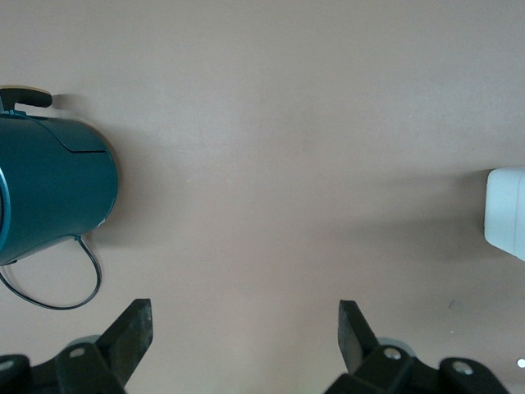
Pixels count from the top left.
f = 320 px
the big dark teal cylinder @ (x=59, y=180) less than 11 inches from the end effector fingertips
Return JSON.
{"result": false}
